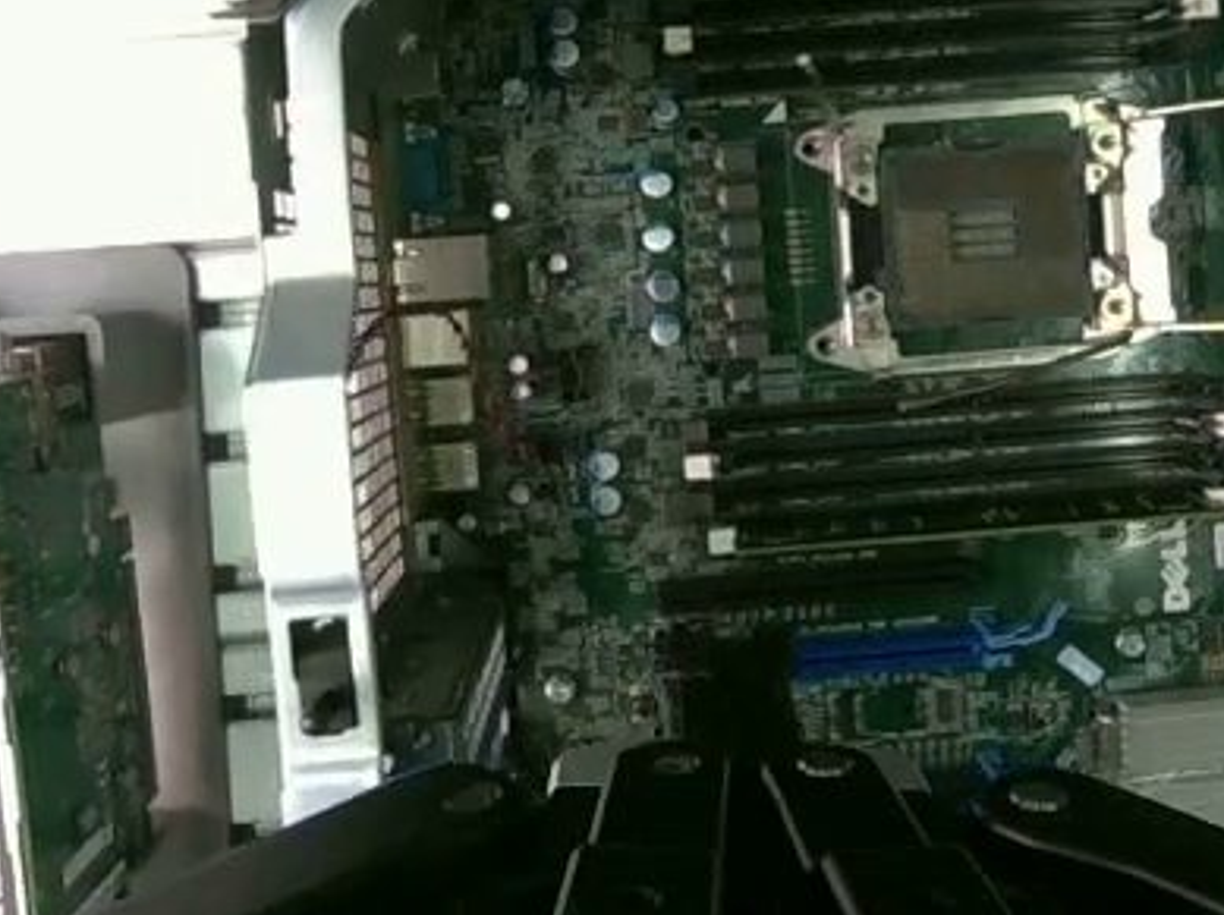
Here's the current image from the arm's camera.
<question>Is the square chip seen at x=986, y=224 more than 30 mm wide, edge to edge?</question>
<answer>Yes</answer>
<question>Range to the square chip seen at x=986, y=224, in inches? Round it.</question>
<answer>14 in</answer>
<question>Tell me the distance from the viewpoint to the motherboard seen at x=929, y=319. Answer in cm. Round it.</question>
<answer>35 cm</answer>
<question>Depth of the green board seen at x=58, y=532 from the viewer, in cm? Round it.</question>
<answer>31 cm</answer>
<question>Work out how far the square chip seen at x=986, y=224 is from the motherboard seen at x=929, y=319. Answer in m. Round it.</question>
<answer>0.03 m</answer>
